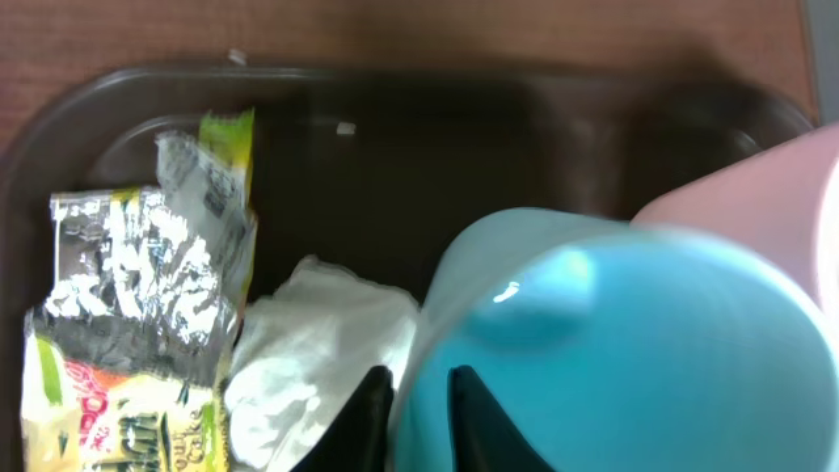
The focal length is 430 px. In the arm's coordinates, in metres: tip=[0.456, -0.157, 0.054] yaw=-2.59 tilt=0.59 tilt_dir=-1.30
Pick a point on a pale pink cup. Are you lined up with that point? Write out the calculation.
Pale pink cup: pixel (764, 202)
Where the gripper would land: (396, 357)
Gap right in the image ≈ 0.079 m
Gap up in the image ≈ 0.043 m
Image right, in the arm's axes = (cos(yaw), sin(yaw)) = (cos(-2.59), sin(-2.59)) = (-0.852, -0.524)
Image up, in the arm's axes = (-sin(yaw), cos(yaw)) = (0.524, -0.852)
Move = gap right × image right + gap up × image up = 0.079 × (-0.852, -0.524) + 0.043 × (0.524, -0.852) = (-0.045, -0.078) m
Target = tip + move = (0.456, -0.157) + (-0.045, -0.078) = (0.411, -0.235) m
Distance to move = √((-0.045)² + (-0.078)²) = 0.090 m
Lined up (within 0.02 m)? 0.090 ≥ 0.02, so no
